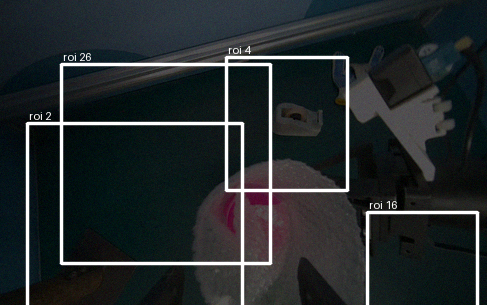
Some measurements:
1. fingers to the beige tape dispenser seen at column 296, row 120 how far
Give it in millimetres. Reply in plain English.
Around 342mm to the beige tape dispenser seen at column 296, row 120.
